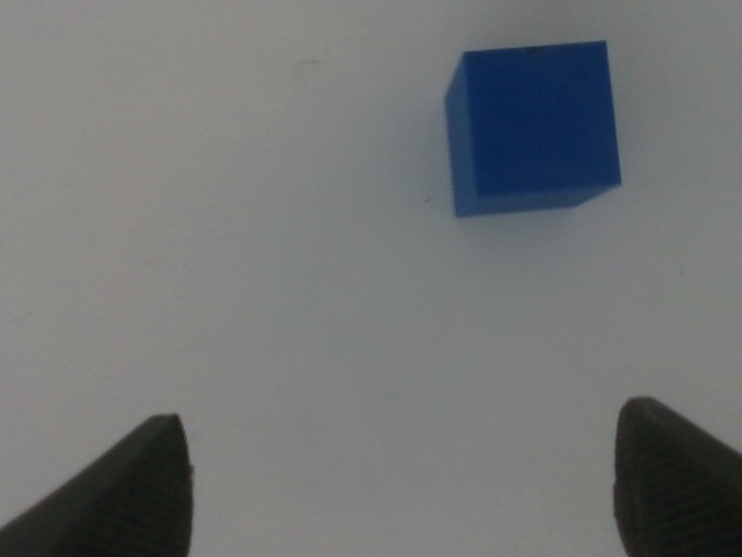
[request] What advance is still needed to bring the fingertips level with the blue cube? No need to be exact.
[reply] 6 inches
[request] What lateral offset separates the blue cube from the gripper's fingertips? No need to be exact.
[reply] right: 2 inches
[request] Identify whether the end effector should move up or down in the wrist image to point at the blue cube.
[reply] up
